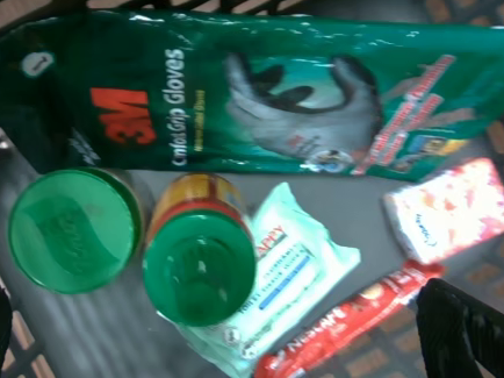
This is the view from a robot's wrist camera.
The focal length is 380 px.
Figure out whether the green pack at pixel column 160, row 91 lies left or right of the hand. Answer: Looks like left.
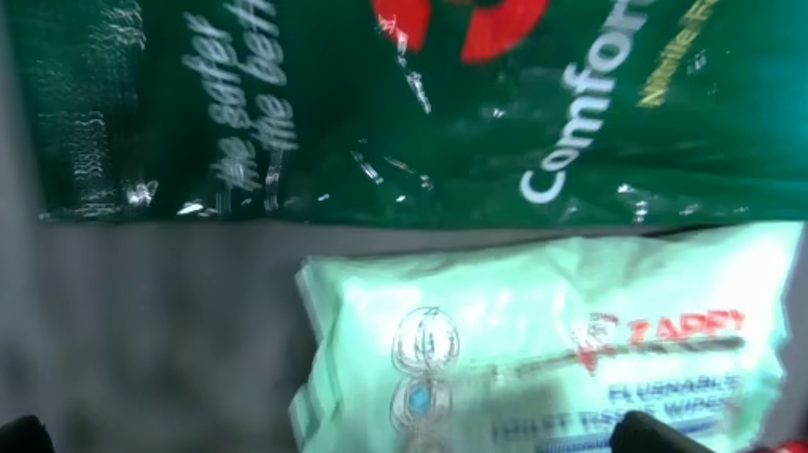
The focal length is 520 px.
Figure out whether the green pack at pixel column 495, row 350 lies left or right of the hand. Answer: Looks like right.
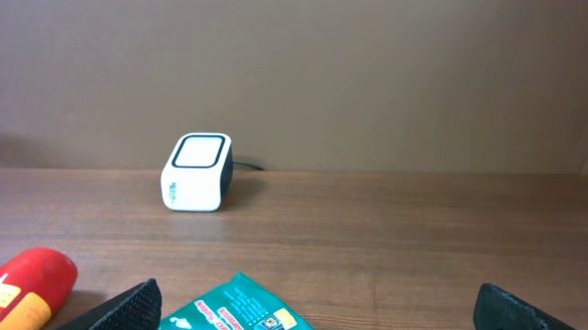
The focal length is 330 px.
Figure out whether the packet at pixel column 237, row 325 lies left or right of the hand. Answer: Looks like left.
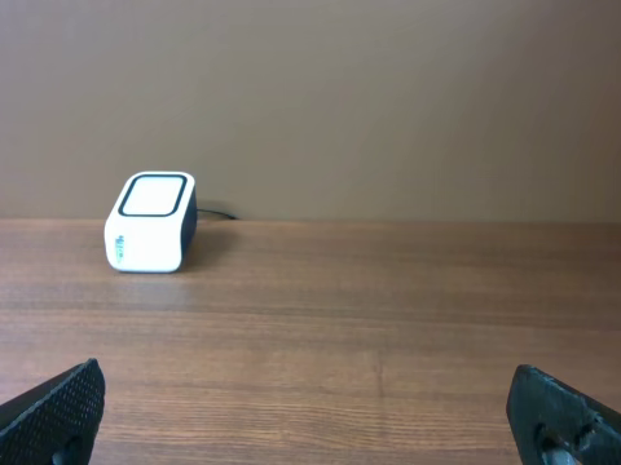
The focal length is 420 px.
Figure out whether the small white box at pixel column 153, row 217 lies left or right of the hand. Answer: Looks like left.
